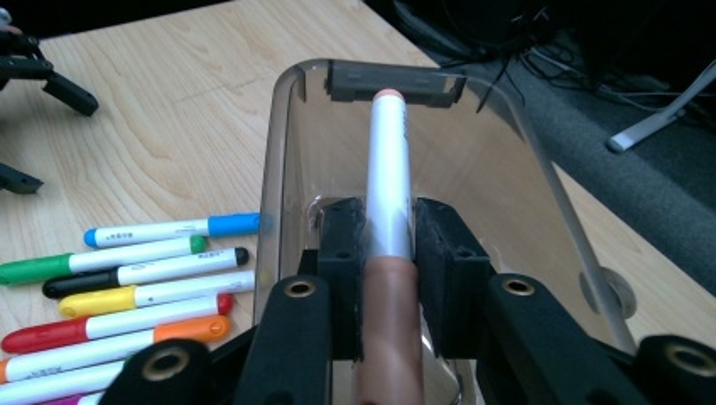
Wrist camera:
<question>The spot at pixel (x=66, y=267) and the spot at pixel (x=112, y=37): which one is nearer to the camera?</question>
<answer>The spot at pixel (x=66, y=267) is closer.</answer>
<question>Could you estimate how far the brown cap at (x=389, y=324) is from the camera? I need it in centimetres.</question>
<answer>The camera is 8.2 cm from the brown cap at (x=389, y=324).</answer>
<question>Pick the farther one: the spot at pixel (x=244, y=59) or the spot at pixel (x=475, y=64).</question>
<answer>Farther: the spot at pixel (x=475, y=64)</answer>
